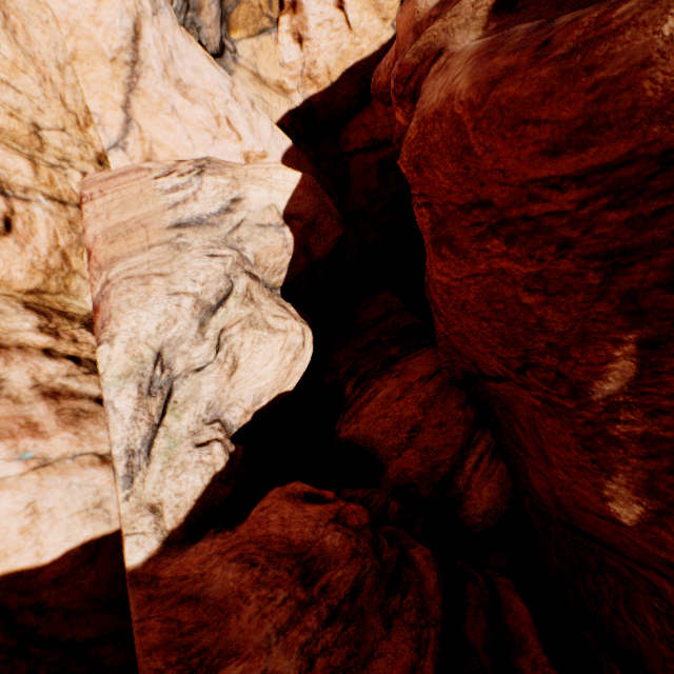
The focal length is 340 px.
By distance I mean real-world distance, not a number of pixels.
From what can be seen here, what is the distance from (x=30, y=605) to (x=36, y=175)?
9.04m

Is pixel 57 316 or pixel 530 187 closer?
pixel 530 187

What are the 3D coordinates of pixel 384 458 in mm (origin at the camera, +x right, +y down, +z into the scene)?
(1686, 4280, 11859)

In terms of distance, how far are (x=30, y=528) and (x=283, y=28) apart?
2523 cm

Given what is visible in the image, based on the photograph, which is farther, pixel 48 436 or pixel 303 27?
pixel 303 27

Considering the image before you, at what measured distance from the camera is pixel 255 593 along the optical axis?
5109 millimetres

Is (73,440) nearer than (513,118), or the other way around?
(513,118)

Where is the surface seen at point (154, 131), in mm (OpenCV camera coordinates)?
(-5837, -6577, 10766)

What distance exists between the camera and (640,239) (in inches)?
153

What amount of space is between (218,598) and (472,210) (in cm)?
743

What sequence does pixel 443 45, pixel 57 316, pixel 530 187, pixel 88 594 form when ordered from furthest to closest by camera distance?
pixel 57 316, pixel 443 45, pixel 88 594, pixel 530 187

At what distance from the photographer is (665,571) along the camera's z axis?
211 inches

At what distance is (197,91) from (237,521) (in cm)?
1363

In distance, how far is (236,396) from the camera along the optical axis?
909 cm

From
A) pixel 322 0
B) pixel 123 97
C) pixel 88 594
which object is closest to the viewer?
pixel 88 594

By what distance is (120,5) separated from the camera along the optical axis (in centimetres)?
963

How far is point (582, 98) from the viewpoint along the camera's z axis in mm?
3611

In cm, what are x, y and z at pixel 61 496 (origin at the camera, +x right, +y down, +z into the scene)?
(-487, 282, 596)

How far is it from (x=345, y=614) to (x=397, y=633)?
0.99 metres

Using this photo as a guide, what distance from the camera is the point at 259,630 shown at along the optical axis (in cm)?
483

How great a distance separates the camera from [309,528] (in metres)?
6.28

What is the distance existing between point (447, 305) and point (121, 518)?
23.8ft

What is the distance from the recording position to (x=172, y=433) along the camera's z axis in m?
7.32
